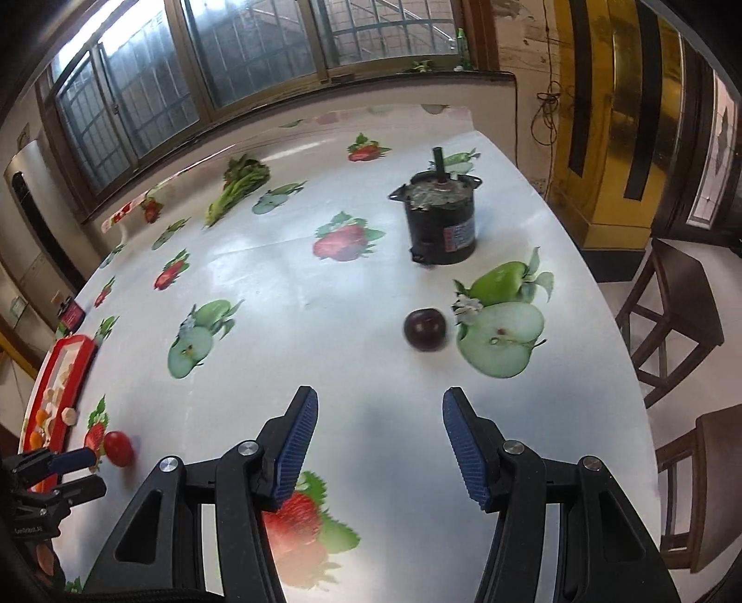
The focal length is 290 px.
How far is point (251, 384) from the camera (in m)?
0.192
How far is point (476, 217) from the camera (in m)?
0.252
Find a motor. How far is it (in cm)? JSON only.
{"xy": [438, 222], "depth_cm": 20.2}
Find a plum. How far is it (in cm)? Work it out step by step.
Position in the image: (423, 330)
Opposite edges: (403, 330), (448, 330)
Apparent size = 448 - 403 = 45 px
Real size ≈ 2.8 cm
Distance = focal length · real size / apparent size = 290 · 2.8 / 45 = 18.0 cm
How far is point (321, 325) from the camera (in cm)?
21.5
